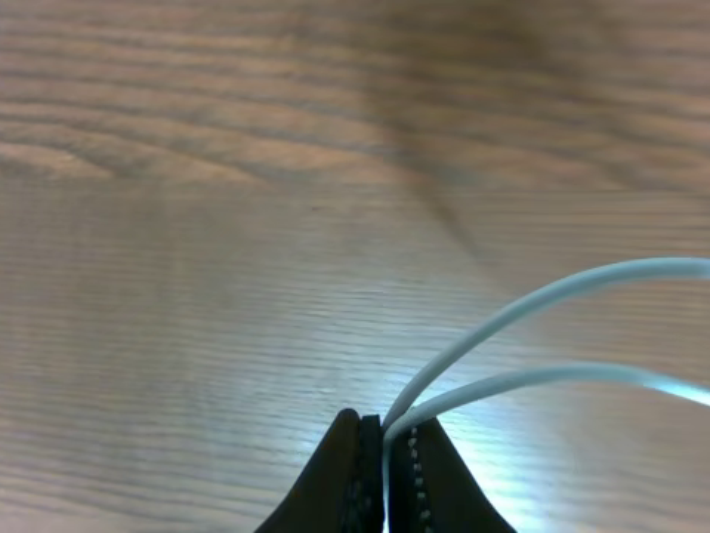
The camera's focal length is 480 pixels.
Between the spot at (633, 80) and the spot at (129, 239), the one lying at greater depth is the spot at (129, 239).
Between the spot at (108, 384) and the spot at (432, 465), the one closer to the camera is the spot at (432, 465).
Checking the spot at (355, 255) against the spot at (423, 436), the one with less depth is the spot at (423, 436).
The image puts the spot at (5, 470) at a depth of 26.9 cm.
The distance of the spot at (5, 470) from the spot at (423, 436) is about 28.8 cm.
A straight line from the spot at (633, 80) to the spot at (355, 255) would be 15.3 cm long.
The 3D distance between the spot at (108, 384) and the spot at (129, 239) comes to 7.7 cm.
